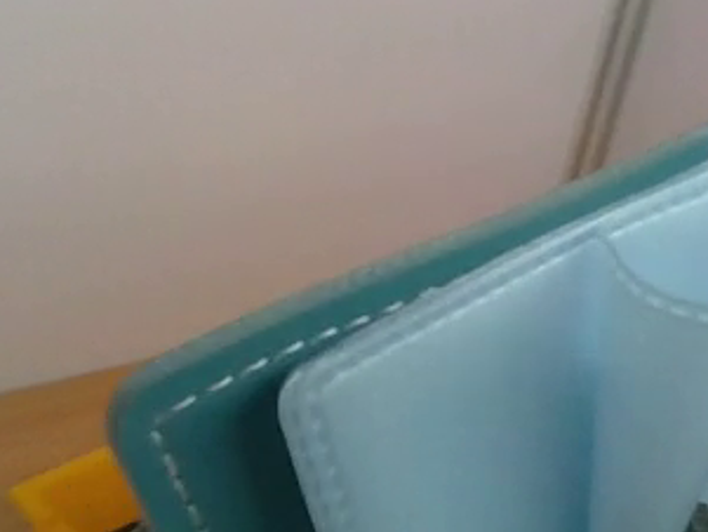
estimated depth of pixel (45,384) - 67.4 centimetres
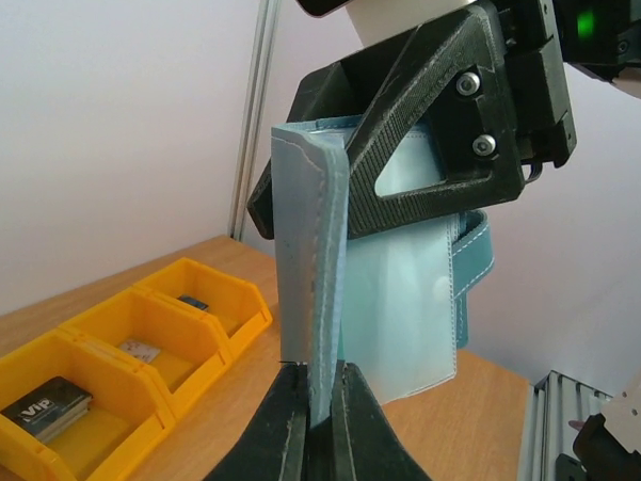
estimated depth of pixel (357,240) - 12.7 centimetres
